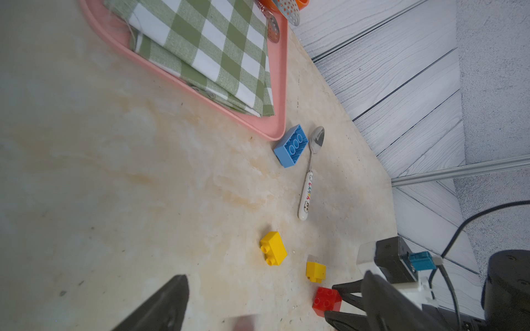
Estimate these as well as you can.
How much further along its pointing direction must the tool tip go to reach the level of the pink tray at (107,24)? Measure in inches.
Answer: 4.6in
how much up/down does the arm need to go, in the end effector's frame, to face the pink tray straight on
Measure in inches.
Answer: Up by 4.8in
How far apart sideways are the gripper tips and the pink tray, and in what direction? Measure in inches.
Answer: Left by 5.0in
